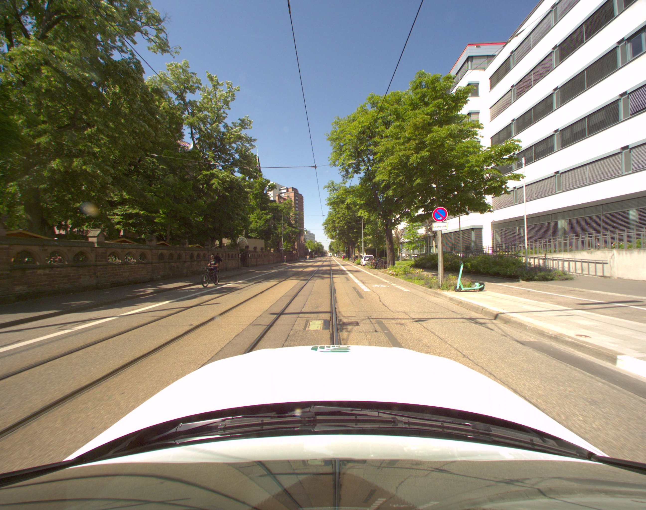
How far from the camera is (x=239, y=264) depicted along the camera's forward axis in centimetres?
2894

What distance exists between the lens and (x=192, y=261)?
1932 centimetres

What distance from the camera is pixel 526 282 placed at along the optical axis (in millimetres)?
10888

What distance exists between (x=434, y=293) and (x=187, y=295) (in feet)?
33.9

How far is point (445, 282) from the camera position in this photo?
33.6ft

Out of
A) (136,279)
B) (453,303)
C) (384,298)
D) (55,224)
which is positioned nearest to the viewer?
(453,303)

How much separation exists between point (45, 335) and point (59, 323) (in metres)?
1.32

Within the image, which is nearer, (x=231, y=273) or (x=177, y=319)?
(x=177, y=319)

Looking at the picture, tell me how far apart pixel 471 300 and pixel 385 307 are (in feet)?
9.06

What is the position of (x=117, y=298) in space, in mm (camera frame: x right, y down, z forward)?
(-8403, 1777, 9666)

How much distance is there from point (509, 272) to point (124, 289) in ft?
62.7

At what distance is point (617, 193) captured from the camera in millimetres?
14241

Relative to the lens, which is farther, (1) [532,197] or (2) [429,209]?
(1) [532,197]

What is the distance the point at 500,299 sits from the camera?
7.45 m

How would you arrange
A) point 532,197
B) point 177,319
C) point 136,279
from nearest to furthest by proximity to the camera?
point 177,319 < point 136,279 < point 532,197

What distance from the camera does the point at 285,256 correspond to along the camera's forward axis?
60.3 meters

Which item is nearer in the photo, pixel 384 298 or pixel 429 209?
pixel 384 298

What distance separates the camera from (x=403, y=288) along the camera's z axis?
36.1 ft

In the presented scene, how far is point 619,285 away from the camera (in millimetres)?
8761

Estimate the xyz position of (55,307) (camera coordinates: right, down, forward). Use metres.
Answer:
(-9.04, 1.76, 8.04)

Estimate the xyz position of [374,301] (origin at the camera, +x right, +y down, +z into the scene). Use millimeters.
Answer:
(1545, 1546, 7903)

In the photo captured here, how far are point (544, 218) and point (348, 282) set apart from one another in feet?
56.9

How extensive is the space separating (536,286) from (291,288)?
10.0m
